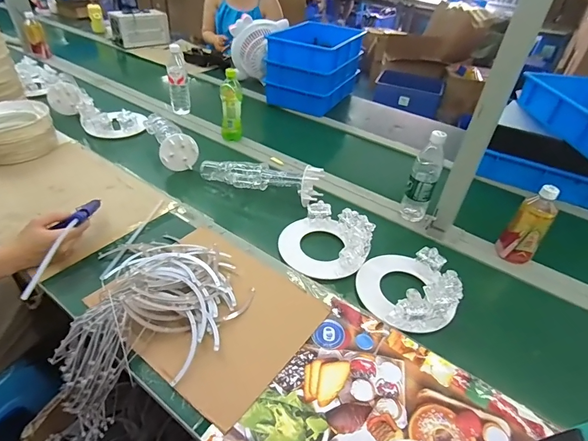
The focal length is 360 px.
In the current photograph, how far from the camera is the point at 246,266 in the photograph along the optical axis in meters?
0.74

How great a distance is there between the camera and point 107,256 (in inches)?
29.32

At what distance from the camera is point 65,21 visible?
2235 mm

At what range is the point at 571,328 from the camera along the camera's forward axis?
82.2cm

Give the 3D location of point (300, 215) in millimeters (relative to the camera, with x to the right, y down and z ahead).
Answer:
(17, -12, 974)

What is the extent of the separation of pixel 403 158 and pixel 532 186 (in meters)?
0.42

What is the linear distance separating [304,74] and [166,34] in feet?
3.10

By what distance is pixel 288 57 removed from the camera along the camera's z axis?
1.33m

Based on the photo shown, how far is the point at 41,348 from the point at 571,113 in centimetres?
147.0

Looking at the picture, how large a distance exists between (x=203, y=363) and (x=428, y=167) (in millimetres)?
645

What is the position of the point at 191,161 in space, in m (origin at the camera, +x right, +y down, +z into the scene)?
(-0.288, -0.165, 1.017)

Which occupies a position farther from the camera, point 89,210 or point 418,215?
point 418,215

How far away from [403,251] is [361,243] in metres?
0.25

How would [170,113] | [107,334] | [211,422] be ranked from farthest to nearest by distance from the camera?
[170,113], [107,334], [211,422]

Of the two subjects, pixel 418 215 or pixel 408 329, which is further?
pixel 418 215

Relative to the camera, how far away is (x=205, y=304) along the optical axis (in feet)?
2.00

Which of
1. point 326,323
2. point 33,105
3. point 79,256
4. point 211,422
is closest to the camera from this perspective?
point 211,422

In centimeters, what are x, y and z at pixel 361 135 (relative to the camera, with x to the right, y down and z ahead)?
(26.1, -32.7, 138.9)

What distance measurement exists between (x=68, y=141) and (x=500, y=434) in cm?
127.3

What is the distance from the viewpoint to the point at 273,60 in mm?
1363

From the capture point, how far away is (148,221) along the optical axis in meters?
0.83

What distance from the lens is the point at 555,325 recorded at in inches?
33.37

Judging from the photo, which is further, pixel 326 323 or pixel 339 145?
pixel 339 145
